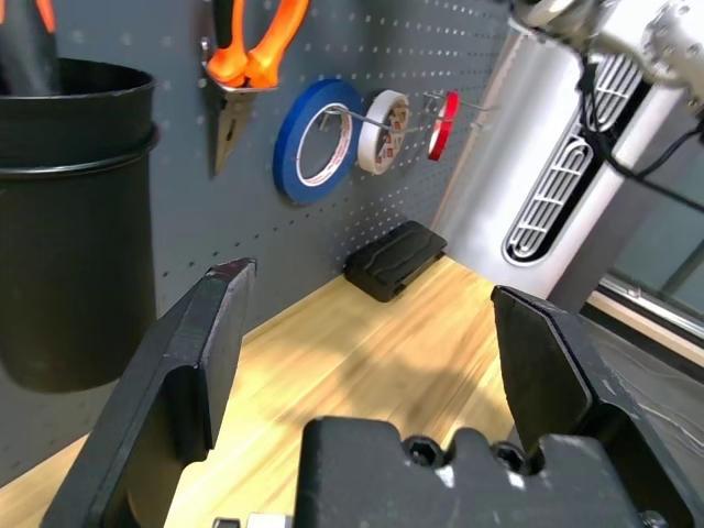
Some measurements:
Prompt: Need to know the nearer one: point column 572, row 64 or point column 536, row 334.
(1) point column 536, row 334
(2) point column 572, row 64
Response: 1

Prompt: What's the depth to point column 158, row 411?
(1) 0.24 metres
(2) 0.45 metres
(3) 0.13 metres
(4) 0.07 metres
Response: 4

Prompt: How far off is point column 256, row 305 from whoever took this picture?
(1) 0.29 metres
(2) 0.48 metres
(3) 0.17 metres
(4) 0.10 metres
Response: 2

